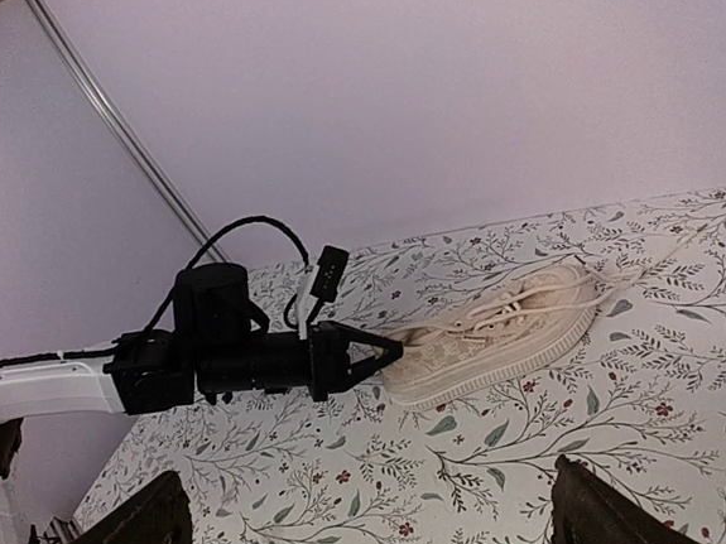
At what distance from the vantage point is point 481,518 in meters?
0.317

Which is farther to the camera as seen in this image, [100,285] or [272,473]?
[100,285]

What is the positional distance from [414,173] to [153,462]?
0.645 meters

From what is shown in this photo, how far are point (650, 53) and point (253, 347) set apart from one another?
1.783 ft

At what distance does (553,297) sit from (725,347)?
0.193 meters

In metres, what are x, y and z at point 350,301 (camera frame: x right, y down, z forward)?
(-0.020, 0.047, 0.697)

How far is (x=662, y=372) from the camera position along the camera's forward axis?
0.319 metres

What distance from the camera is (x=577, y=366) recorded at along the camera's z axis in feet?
1.253

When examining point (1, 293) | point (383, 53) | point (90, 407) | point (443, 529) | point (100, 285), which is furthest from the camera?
point (100, 285)

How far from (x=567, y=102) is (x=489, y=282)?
25.6cm

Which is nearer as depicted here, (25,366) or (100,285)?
(25,366)

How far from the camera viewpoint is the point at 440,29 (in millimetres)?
477

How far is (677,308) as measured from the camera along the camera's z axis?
0.356m

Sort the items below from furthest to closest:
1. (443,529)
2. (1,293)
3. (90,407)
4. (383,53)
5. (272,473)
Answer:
(1,293), (383,53), (272,473), (90,407), (443,529)

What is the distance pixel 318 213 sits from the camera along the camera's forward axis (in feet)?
2.654

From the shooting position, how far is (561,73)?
44.9cm

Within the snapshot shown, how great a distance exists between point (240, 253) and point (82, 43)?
641mm

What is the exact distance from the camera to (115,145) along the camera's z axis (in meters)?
0.855

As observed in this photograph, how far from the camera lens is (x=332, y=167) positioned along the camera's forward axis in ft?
2.353

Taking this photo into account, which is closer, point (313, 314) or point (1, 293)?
point (313, 314)

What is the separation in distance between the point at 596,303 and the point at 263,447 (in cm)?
44.7

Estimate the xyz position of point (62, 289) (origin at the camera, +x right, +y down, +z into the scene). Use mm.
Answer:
(-619, 35, 739)

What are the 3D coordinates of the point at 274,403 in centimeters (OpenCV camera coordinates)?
(-12.7, 18.8, 58.9)
